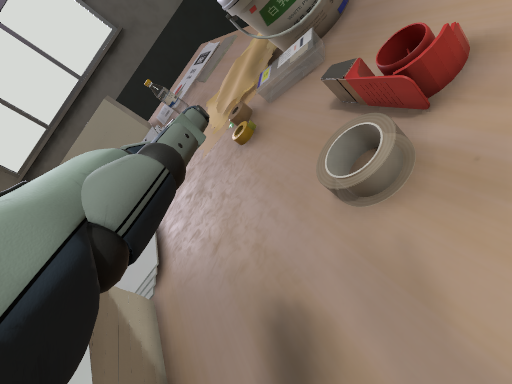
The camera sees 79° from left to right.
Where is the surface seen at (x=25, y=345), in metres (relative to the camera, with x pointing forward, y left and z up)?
(0.051, 0.038, -0.025)

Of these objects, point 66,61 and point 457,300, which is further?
point 66,61

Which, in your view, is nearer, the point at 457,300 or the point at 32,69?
the point at 457,300

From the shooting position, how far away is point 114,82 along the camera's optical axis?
128.08 inches

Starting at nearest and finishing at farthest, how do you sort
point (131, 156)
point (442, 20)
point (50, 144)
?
point (131, 156), point (442, 20), point (50, 144)

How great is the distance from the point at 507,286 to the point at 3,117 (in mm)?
3913

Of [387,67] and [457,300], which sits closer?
[457,300]

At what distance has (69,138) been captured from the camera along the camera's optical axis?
327.9 centimetres

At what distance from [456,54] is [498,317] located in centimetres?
29.7

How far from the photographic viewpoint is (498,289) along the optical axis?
243 mm

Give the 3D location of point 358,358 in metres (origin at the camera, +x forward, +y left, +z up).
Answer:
(0.297, -0.098, -0.160)

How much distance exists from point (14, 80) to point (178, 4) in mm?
1757

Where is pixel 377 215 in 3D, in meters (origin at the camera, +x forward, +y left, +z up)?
(0.364, -0.143, -0.028)

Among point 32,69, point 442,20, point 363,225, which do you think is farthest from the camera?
point 32,69

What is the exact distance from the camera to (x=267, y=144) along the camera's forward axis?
67.0cm

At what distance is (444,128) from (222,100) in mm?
815

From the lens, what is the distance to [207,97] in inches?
51.66

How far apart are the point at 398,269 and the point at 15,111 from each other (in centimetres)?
375.5

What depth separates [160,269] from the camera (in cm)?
76.3

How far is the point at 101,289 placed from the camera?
7.4 centimetres

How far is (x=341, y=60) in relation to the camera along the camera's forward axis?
614 millimetres

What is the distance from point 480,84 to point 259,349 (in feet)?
1.343

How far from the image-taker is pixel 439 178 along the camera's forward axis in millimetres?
329
